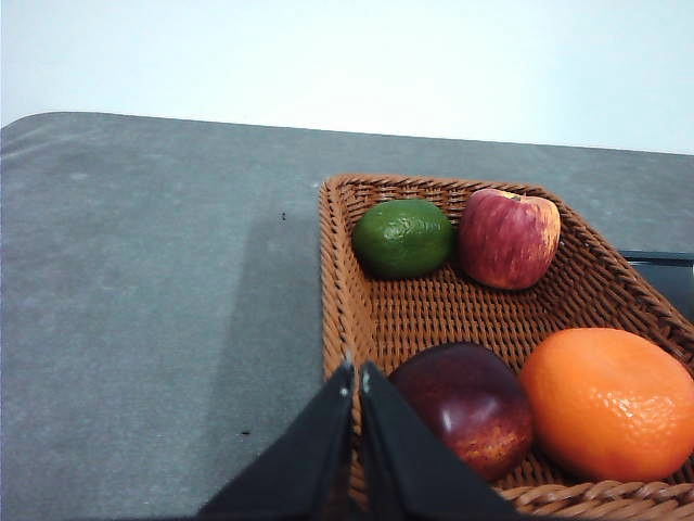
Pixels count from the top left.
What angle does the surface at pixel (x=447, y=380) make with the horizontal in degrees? 11°
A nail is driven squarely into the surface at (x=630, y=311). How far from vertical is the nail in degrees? 65°
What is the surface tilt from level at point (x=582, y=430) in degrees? 70°
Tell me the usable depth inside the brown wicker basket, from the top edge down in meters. 0.054 m
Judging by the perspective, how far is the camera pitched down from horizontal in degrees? 31°
